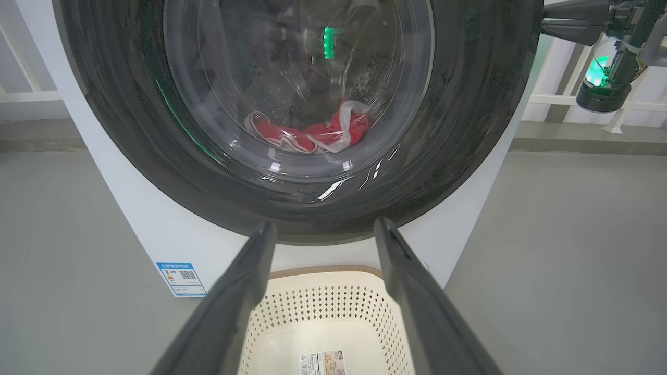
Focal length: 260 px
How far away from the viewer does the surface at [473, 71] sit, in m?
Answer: 0.257
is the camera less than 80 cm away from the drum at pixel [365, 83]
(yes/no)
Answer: yes
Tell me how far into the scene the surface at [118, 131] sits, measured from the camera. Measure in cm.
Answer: 26.8
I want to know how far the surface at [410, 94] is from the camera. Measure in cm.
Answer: 31.5
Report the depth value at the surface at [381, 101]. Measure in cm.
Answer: 36.0
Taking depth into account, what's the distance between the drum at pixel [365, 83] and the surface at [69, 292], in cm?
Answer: 74.7
